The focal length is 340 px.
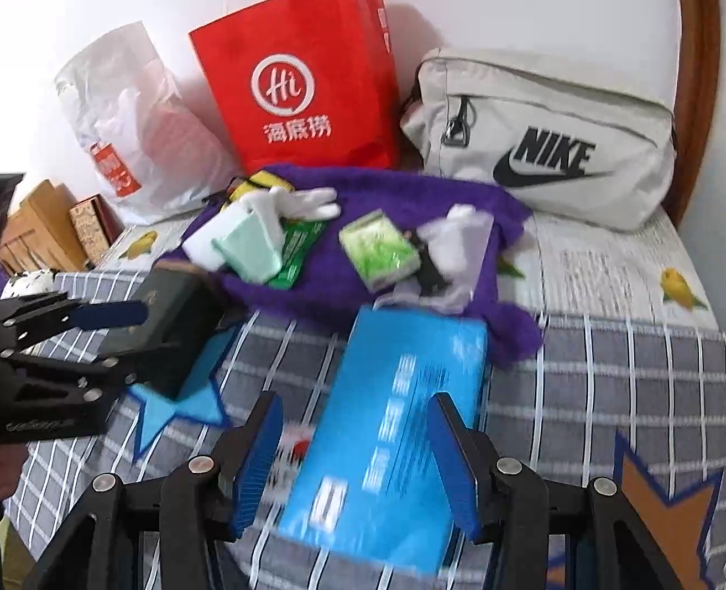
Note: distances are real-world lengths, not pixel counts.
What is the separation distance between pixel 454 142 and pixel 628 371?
293 mm

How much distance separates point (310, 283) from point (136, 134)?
327 mm

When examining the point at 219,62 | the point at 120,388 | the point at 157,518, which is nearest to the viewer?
the point at 157,518

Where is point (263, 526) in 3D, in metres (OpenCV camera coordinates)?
(-0.068, 0.159, 0.188)

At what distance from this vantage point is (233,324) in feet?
1.03

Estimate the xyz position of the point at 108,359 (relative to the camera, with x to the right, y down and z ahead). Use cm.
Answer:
(-12.2, 2.9, 12.8)

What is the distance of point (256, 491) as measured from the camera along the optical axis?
0.08m

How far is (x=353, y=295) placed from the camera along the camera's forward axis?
0.31 metres

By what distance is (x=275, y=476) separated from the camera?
0.707 ft

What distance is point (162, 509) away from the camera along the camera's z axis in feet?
0.18

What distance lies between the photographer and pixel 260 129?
414 millimetres

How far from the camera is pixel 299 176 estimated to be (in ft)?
1.44

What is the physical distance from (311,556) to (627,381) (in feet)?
0.88

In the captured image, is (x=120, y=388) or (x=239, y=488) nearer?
(x=239, y=488)

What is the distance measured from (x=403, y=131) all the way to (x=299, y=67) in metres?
0.17

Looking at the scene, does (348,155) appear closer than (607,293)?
No

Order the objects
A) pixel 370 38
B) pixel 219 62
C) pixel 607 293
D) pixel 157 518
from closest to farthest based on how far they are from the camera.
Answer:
pixel 157 518 → pixel 607 293 → pixel 370 38 → pixel 219 62

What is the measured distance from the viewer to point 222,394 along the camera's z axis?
267mm

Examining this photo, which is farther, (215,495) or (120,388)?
(120,388)

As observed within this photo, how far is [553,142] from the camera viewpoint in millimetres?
299

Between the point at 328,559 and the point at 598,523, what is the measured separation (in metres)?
0.18

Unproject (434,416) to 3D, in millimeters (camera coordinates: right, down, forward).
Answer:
(25, 42, 110)

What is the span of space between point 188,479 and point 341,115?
0.41m
